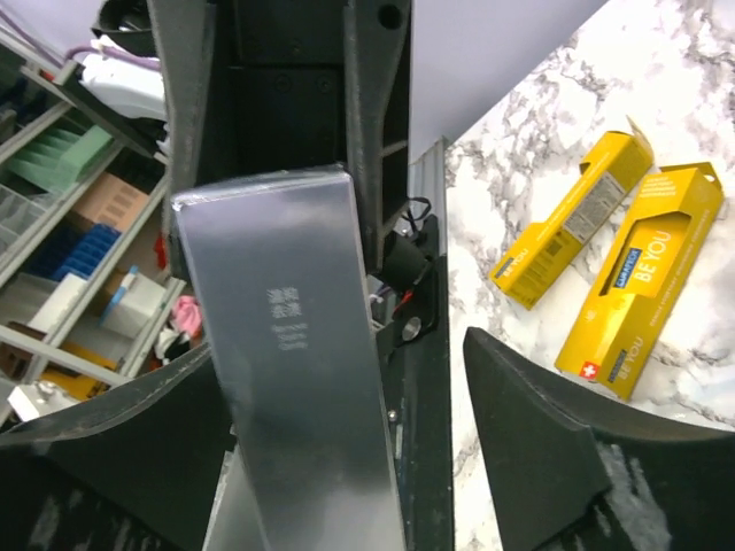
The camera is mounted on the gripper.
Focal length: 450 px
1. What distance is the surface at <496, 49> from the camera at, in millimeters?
642 mm
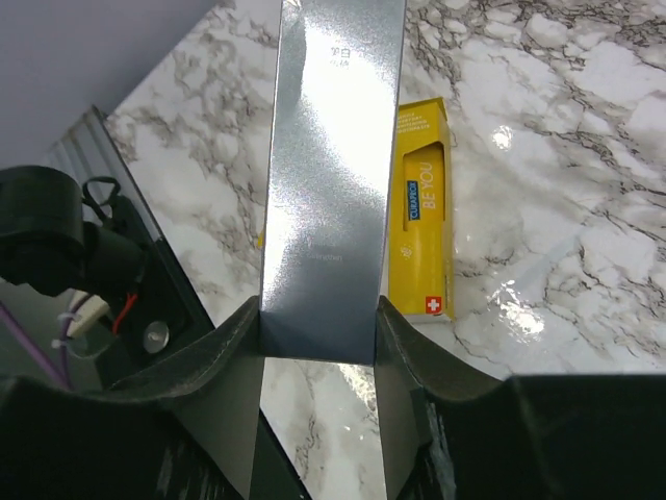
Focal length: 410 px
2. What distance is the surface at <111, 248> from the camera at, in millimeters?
367 mm
